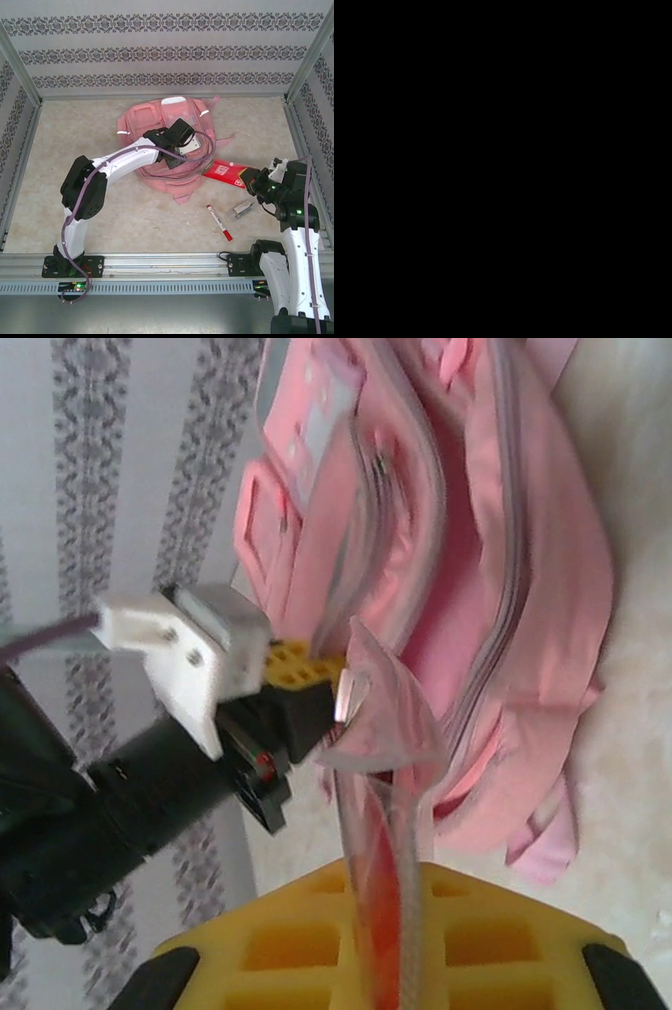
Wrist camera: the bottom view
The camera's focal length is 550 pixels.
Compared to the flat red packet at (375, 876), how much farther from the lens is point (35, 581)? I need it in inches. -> Roughly 30.3 in
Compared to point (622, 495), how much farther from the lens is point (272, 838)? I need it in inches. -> Roughly 19.9 in
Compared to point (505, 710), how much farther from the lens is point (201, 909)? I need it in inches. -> Roughly 23.0 in
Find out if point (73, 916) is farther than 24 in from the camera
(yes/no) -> No
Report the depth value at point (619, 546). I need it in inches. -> Roughly 10.5 in
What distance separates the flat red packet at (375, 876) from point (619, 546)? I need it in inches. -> Roughly 9.8 in
